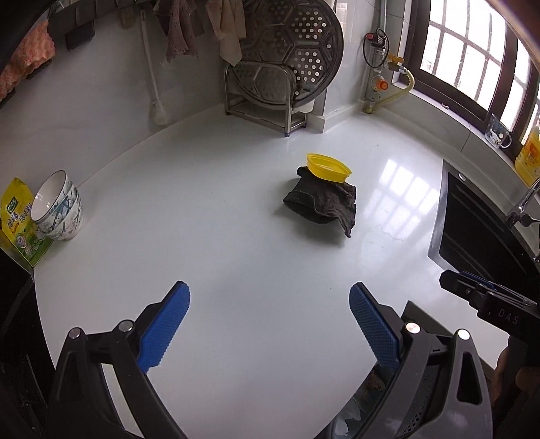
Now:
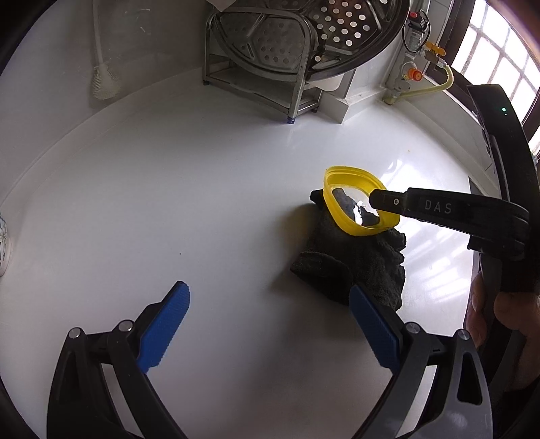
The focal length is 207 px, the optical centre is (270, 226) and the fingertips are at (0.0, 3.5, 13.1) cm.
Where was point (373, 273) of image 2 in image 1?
[329, 202]
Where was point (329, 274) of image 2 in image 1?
[304, 202]
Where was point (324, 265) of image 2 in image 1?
[300, 196]
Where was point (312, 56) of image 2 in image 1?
[293, 92]
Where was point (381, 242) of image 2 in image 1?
[338, 187]
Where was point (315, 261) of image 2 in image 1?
[295, 194]
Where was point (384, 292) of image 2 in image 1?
[337, 210]
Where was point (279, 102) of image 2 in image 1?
[278, 124]
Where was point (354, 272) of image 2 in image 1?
[317, 201]
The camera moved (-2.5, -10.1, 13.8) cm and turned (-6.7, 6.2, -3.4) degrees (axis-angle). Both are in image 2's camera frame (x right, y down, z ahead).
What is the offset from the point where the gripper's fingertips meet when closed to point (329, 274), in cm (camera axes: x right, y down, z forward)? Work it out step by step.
In image 1: (304, 202)
Lens distortion: small
Without the rotation = (304, 202) rotated by (6.7, -6.2, 3.4) degrees = (284, 179)
Shift in y = 179 − 274 = -95 px
Pixels from centre = 179 − 226 = -47 px
Depth = (focal length × move down − pixels from centre × move ahead) / shift = (207 × (-10.1) − (-47) × 13.8) / (-95) = (-2090.7 − (-648.6)) / (-95) = -1442.1 / (-95) = 15.2 cm
Right of the camera ≈ 4.6 cm
Down from the camera ≈ 3.7 cm
Offset = (right, down, depth) − fingertips = (4.6, 3.7, 15.2) − (0.0, 3.5, 13.1) = (4.6, 0.2, 2.1) cm
Between the fingers? no
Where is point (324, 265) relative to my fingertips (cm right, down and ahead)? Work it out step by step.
In image 1: (300, 196)
Lens distortion: small
Without the rotation = (300, 196) rotated by (6.7, -6.2, 3.4) degrees = (280, 172)
Shift in y = 172 − 265 = -93 px
Pixels from centre = 172 − 226 = -54 px
Depth = (focal length × move down − pixels from centre × move ahead) / shift = (207 × (-10.1) − (-54) × 13.8) / (-93) = (-2090.7 − (-745.2)) / (-93) = -1345.5 / (-93) = 14.5 cm
Right of the camera ≈ 3.9 cm
Down from the camera ≈ 2.8 cm
Offset = (right, down, depth) − fingertips = (3.9, 2.8, 14.5) − (0.0, 3.5, 13.1) = (3.9, -0.7, 1.4) cm
Between the fingers? maybe
